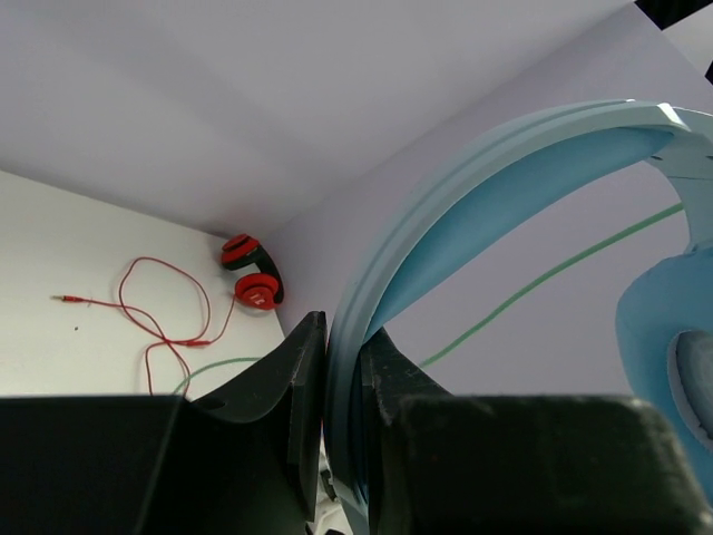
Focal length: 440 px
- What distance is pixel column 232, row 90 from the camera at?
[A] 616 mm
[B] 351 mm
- A
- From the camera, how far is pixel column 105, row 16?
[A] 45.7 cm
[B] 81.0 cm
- A
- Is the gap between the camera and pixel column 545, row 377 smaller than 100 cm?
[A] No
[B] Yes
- B
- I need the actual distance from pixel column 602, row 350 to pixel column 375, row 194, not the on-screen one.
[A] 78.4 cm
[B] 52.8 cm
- B
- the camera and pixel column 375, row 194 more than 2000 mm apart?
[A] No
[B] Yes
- A
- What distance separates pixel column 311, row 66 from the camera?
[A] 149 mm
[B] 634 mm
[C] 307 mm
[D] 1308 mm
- B
